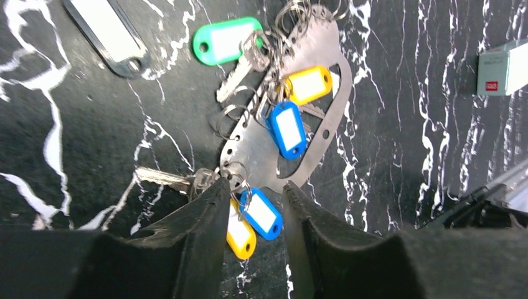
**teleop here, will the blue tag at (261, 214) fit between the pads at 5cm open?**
yes

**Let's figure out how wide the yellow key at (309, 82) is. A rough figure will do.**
2cm

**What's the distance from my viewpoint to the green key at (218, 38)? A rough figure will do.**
16cm

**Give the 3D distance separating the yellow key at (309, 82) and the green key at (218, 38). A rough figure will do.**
7cm

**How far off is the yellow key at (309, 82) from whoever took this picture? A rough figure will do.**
20cm

